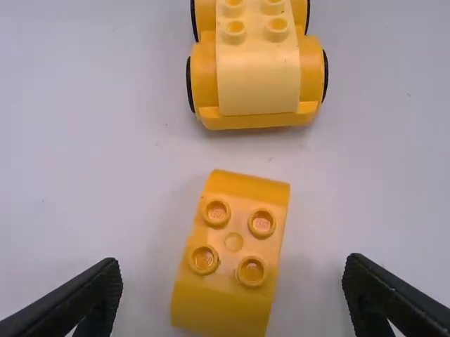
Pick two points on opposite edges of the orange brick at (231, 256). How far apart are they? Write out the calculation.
Physical size ≈ 3.1 cm
Edges: (186, 247), (278, 266)
Apparent size = √((278 - 186)² + (266 - 247)²) = 94 px
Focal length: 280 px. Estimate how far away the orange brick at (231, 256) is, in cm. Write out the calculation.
Depth = focal length · physical size / apparent size = 280 · 3.1 / 94 = 9.2 cm
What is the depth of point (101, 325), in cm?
6.6
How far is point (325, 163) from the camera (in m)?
0.127
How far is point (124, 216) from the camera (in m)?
0.122
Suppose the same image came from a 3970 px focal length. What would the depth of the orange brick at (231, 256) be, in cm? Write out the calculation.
Depth = focal length · physical size / apparent size = 3970 · 3.1 / 94 = 130.9 cm
